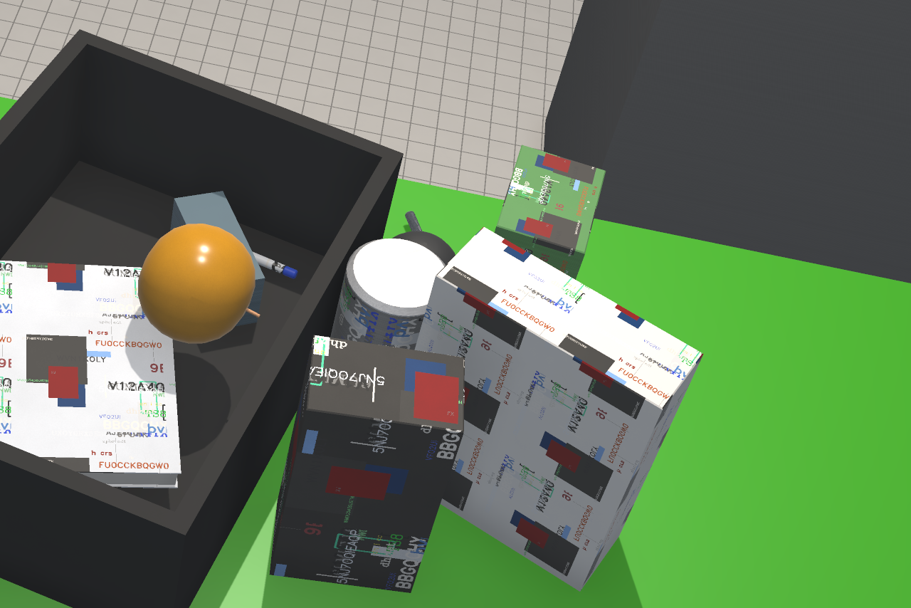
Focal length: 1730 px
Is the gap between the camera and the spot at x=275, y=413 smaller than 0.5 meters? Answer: no
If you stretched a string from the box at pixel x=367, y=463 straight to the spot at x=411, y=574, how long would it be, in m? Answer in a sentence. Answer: The segment joining the box at pixel x=367, y=463 and the spot at x=411, y=574 has a length of 0.118 meters.
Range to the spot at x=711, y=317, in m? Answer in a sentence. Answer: Along the camera's viewing axis, the spot at x=711, y=317 is 1.389 meters out.
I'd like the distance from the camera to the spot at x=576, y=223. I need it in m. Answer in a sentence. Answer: The spot at x=576, y=223 lies at roughly 1.184 meters from the camera.
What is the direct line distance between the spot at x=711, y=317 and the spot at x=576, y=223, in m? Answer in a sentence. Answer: The estimated distance from the spot at x=576, y=223 to the spot at x=711, y=317 is 0.248 meters.
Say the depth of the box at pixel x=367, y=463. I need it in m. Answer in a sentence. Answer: The picture puts the box at pixel x=367, y=463 at a depth of 1.049 meters.
